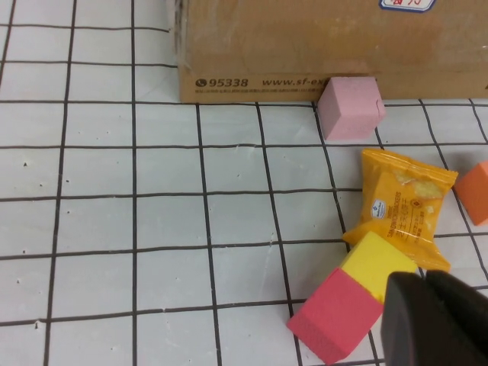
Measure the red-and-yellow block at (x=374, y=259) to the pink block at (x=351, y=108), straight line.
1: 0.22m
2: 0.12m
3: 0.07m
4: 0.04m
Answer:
2
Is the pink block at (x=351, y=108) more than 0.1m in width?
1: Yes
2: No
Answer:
2
